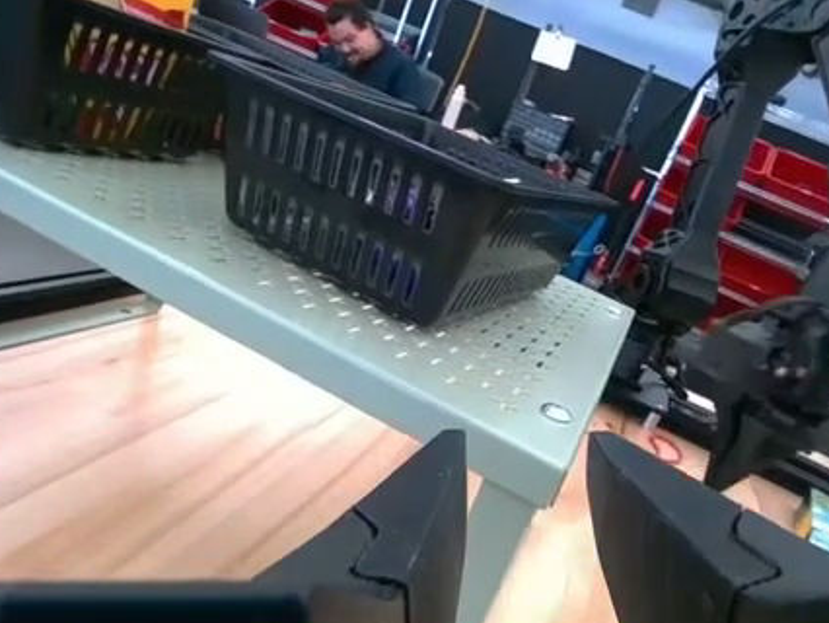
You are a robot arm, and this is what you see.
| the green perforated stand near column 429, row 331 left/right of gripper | left |
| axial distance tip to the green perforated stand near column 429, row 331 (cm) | 10 |
